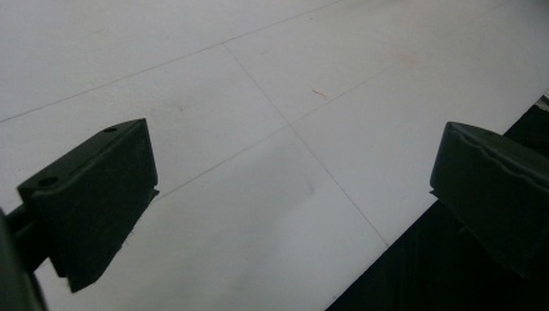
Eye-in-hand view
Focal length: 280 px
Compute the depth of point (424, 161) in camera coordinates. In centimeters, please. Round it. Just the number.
22
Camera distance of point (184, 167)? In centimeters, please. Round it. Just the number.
18
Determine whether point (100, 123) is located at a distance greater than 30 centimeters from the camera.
No.
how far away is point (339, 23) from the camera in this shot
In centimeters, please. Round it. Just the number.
27
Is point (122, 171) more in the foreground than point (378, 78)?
Yes.
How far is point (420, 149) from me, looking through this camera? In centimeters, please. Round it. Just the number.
22
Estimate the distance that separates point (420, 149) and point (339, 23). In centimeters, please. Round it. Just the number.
14
